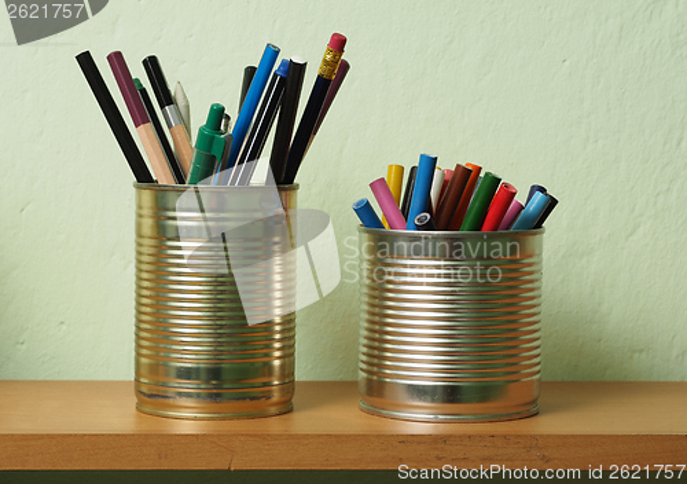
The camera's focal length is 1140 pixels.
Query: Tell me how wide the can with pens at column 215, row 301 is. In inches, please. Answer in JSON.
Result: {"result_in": 2.9}
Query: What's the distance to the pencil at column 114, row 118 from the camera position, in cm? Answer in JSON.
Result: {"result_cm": 53.4}
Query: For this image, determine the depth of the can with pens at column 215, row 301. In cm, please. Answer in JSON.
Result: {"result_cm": 52.6}
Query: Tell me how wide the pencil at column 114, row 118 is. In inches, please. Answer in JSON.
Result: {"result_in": 0.3}
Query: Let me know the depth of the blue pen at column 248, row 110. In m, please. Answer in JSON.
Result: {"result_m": 0.543}
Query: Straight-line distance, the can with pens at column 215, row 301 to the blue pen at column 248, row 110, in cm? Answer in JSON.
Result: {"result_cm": 9.3}
